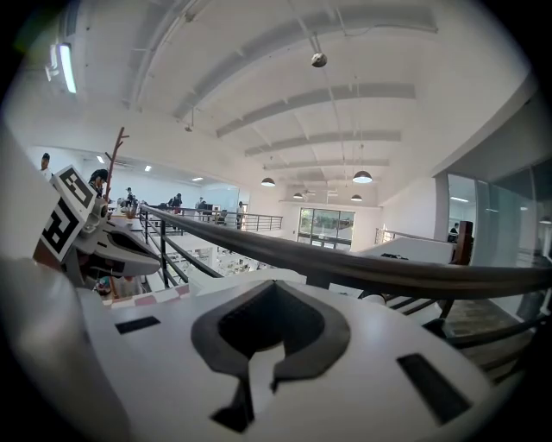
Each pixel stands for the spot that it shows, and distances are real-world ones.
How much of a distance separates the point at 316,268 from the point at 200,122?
4938 millimetres

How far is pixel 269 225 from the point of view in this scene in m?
6.151

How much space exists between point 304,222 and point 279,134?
4007mm

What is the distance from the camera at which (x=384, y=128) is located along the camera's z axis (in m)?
2.419

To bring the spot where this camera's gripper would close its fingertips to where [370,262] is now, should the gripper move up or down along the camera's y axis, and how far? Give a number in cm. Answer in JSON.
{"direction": "down", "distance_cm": 4.3}

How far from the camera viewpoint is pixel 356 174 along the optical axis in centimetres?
297.0

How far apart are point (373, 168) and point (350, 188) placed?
1475mm

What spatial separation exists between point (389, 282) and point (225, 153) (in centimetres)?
555.9

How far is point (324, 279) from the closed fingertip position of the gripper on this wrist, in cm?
25.1

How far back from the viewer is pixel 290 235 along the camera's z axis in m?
6.408

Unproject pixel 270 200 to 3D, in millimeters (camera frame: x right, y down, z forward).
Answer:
(-249, -884, 6427)

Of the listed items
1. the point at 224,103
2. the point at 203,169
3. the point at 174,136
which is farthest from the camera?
the point at 203,169

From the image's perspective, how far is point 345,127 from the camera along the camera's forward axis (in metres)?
2.914

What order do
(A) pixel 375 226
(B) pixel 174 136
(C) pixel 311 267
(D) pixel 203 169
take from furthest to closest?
(A) pixel 375 226 > (D) pixel 203 169 > (B) pixel 174 136 > (C) pixel 311 267

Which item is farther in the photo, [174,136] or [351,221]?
[351,221]

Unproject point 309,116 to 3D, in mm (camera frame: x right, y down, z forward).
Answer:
(888, -2692, 2866)

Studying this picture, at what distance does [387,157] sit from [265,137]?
434.6cm

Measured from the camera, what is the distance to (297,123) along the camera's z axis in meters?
3.221

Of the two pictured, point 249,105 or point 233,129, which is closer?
point 249,105

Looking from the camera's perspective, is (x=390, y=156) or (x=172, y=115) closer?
(x=172, y=115)

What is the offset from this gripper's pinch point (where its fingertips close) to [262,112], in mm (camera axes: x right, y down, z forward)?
(-332, -2871, 2809)

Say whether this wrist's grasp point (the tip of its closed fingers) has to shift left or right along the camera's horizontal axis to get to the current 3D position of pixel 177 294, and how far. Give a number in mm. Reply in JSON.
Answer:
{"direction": "left", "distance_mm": 396}

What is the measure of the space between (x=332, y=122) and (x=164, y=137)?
488.6 centimetres

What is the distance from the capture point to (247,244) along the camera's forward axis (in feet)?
1.380

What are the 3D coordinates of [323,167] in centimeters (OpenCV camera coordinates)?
(212.1, -221.6, 532.3)

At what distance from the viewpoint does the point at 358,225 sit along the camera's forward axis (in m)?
5.313

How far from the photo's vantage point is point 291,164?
18.243 ft
